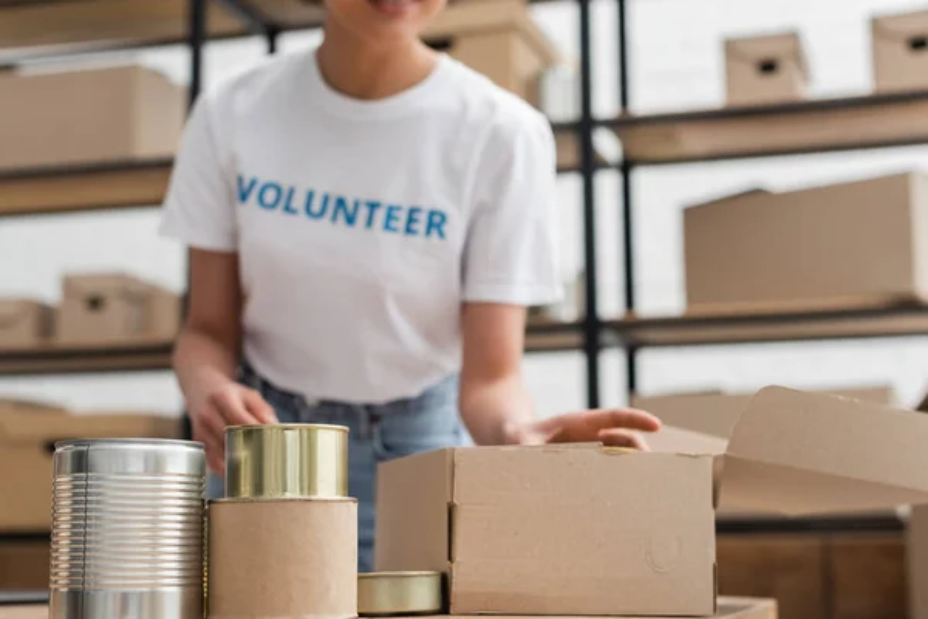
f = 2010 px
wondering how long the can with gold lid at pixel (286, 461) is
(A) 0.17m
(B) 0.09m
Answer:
(B)
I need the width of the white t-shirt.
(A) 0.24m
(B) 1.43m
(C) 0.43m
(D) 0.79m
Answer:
(C)
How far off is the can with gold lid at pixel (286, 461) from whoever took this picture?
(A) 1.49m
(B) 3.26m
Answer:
(A)
